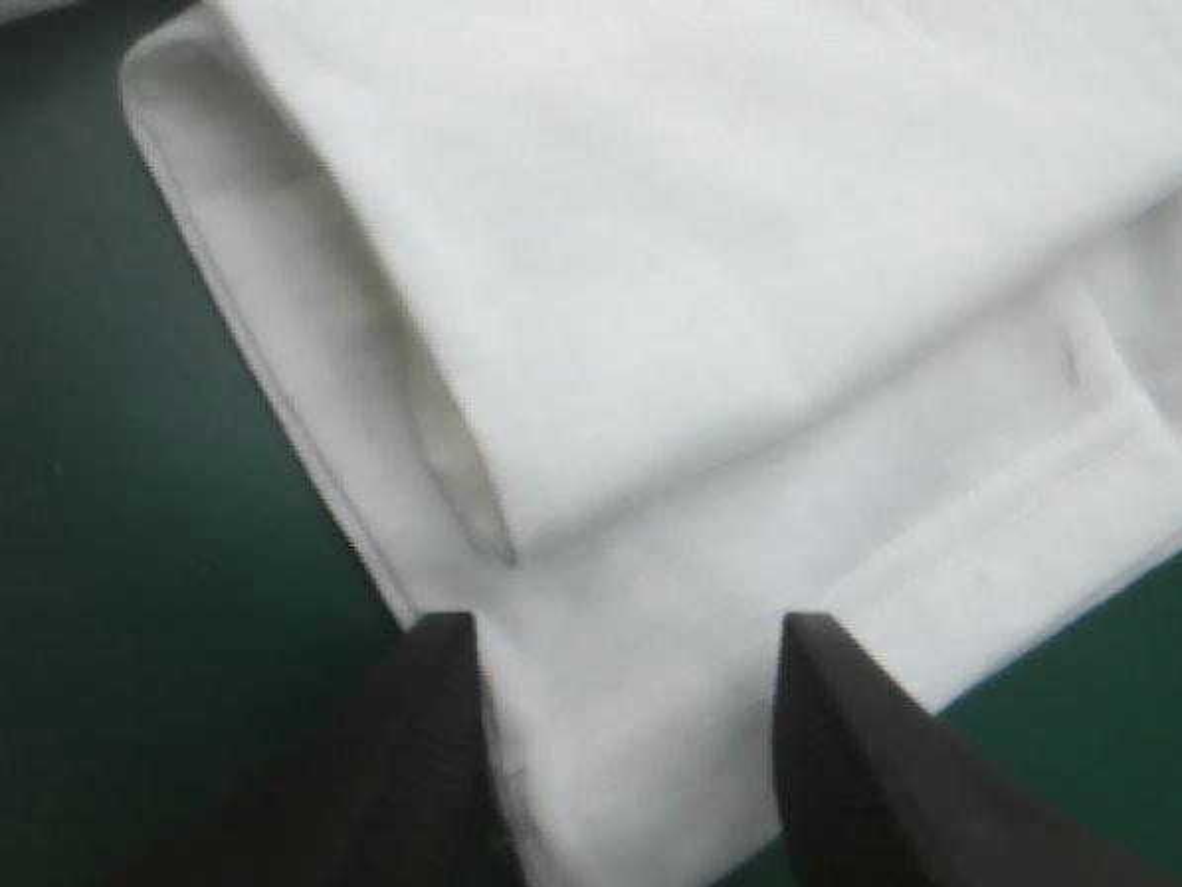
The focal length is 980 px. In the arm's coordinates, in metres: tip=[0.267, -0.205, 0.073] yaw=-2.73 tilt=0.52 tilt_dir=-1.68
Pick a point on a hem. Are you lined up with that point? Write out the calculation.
Hem: pixel (634, 794)
Going straight down, the gripper lands at: (623, 674)
Error right in the picture ≈ 0.001 m
Error up in the picture ≈ -0.016 m
Picture right, in the arm's axes = (cos(yaw), sin(yaw)) = (cos(-2.73), sin(-2.73)) = (-0.916, -0.400)
Picture up, in the arm's axes = (-sin(yaw), cos(yaw)) = (0.400, -0.916)
Move = error right * picture right + error up * picture up = 0.001 * (-0.916, -0.400) + (-0.016) * (0.400, -0.916) = (-0.007, 0.014) m
Goal = tip + move = (0.267, -0.205) + (-0.007, 0.014) = (0.260, -0.191) m
Length of the move = sqrt((-0.007)^2 + 0.014^2) = 0.016 m
Lined up (within 0.02 m)? 0.016 < 0.02, so yes
